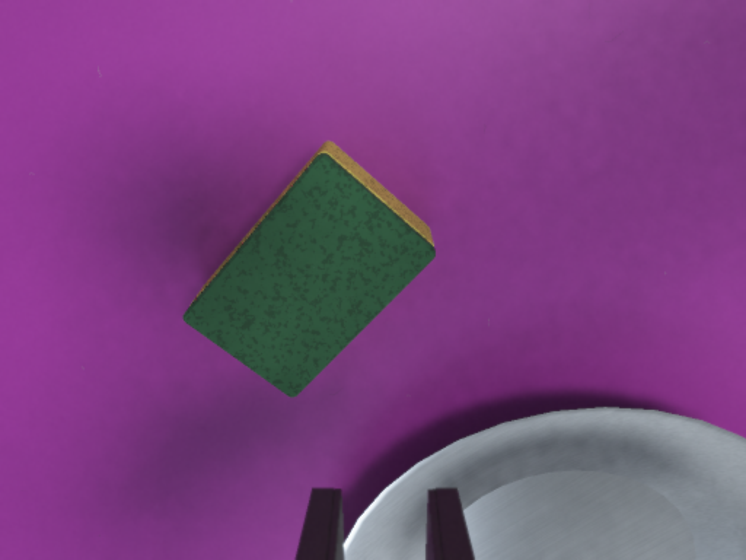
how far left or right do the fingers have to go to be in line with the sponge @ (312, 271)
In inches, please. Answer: left 1.0
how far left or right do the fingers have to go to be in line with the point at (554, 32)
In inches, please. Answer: right 2.4
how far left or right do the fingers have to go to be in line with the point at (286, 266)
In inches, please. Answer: left 1.4
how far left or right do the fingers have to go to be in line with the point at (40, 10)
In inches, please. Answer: left 4.9
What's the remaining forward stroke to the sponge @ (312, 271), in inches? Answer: 3.9
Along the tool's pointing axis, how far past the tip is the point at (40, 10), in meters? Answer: 0.130
